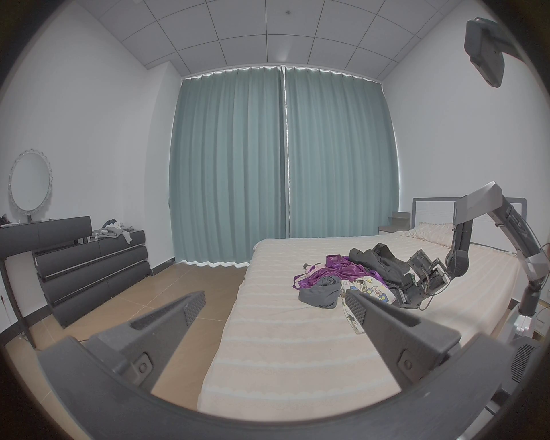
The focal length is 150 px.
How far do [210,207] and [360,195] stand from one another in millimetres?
2002

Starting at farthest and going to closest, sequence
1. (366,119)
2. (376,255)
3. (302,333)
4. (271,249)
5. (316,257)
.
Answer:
(366,119), (271,249), (316,257), (376,255), (302,333)

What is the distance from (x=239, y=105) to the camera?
1683mm

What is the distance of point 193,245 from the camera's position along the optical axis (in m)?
1.904

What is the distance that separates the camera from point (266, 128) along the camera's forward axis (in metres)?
1.719

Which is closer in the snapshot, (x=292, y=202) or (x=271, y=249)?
(x=271, y=249)

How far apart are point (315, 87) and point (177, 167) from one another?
2289 mm

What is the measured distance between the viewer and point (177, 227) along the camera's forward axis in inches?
72.88

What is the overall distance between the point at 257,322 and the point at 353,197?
74.75 inches

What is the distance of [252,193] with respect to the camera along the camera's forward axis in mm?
1819

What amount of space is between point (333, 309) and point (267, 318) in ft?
0.718

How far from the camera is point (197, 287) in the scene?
1330 millimetres

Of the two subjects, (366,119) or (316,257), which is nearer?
(316,257)

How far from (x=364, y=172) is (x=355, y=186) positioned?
0.849 ft

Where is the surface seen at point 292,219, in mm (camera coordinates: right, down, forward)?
(223, -11, 1833)

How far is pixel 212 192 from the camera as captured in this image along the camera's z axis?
1.831 meters

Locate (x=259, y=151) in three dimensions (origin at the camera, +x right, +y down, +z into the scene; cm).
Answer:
(-18.4, -85.5, 175.7)

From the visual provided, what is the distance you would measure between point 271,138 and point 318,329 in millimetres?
1929

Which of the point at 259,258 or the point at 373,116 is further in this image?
the point at 373,116

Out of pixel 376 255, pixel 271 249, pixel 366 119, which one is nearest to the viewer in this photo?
pixel 376 255

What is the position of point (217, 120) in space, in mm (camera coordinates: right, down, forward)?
(-771, -1359, 1708)

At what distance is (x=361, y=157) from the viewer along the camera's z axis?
176.3 cm

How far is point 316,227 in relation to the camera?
6.071ft
